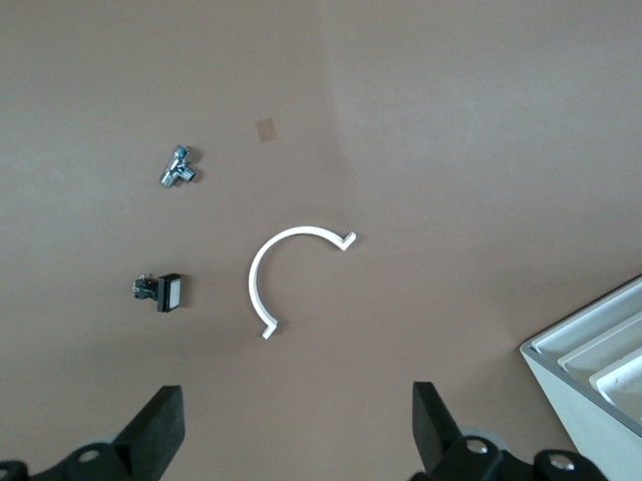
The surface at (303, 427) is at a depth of 0.605 metres.
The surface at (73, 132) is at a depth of 0.535 metres.
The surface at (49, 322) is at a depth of 0.571 metres.
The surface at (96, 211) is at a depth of 0.551 metres.
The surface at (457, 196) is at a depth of 0.562 metres.
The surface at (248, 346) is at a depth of 0.585 metres.
